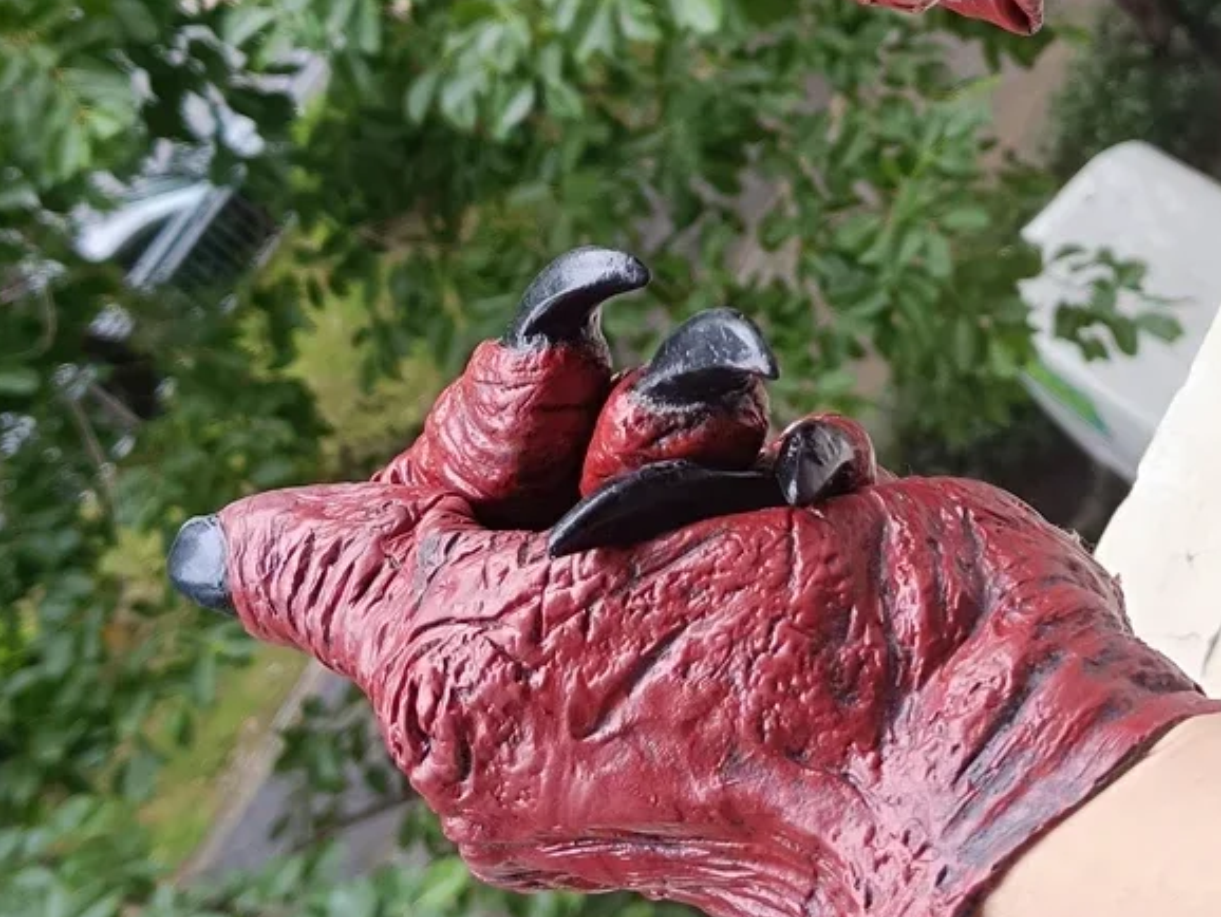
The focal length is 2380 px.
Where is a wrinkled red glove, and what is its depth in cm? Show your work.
Location: (719, 664)
Opposite edges: (263, 495), (1031, 841)
Size in the image = √((1031 − 263)² + (841 − 495)²) = 842 px
Physical size ≈ 14.7 cm
Depth = focal length × physical size ÷ size in the image = 2380 × 14.7 ÷ 842 = 41.6 cm
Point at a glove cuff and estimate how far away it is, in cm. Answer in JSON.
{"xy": [966, 803], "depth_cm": 39.0}
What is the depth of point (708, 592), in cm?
41.4
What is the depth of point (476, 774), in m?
0.420
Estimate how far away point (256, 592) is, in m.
0.461
